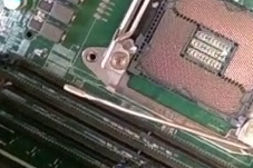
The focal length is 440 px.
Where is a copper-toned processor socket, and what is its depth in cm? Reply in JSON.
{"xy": [212, 48], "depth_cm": 20.3}
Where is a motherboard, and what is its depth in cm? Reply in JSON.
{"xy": [27, 7], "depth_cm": 21.2}
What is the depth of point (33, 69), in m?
0.207
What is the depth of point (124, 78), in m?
0.207
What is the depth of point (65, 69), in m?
0.211
